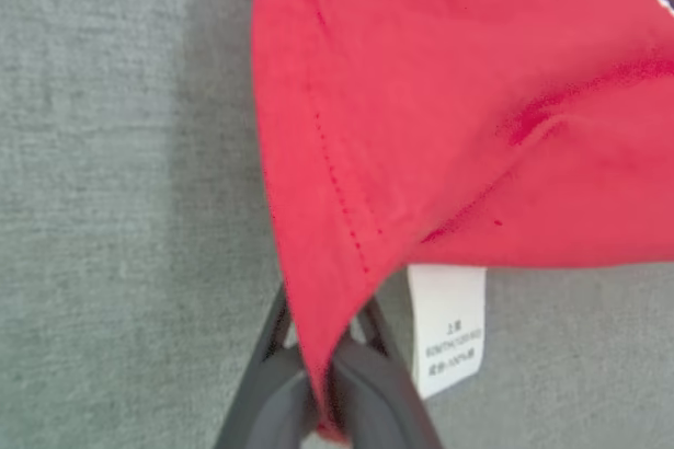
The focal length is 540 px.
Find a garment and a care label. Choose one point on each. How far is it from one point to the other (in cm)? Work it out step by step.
Garment: at (578, 81), depth ≈ 16.3 cm
Care label: at (446, 287), depth ≈ 14.1 cm
Difference in the image plane ≈ 7.4 cm
Depth difference = 16.3 - 14.1 = 2.2 cm
Distance = sqrt(difference in the image plane^2 + depth difference^2) = sqrt(7.4^2 + 2.2^2) = 7.7 cm
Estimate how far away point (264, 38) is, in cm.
11.6
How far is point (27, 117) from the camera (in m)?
0.095
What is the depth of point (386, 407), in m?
0.068
